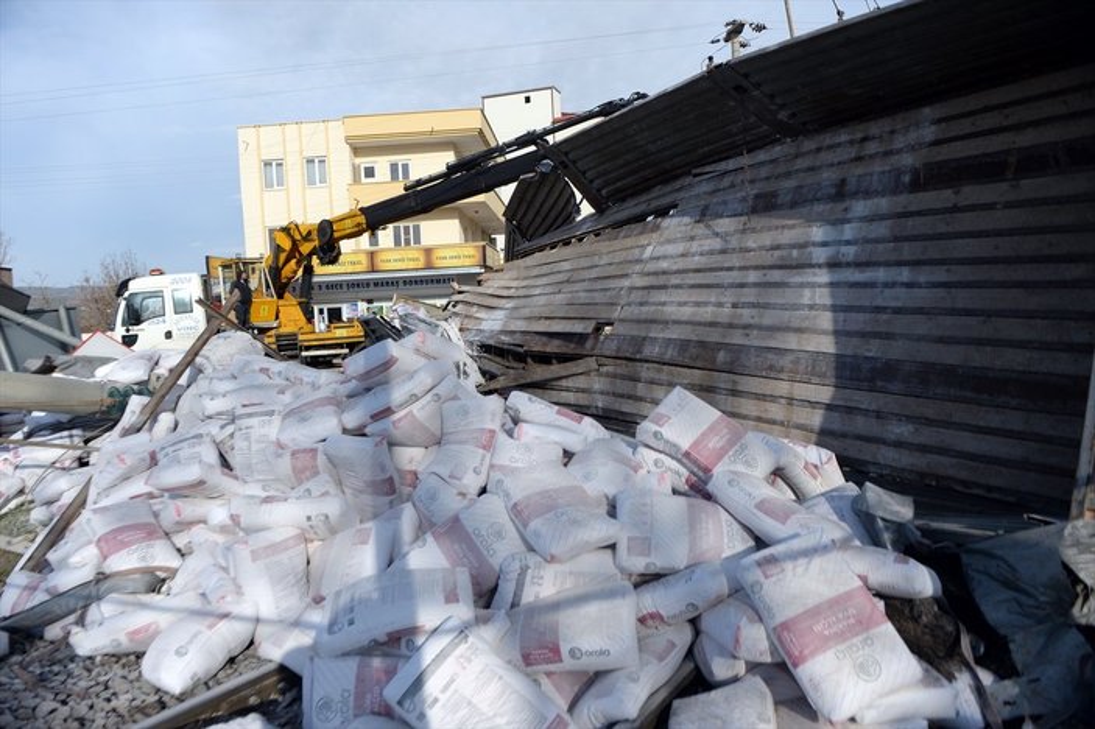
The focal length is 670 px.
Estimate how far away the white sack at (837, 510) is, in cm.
307.9
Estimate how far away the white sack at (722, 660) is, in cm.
247.3
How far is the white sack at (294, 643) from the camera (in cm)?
297.5
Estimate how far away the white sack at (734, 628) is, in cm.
242.2
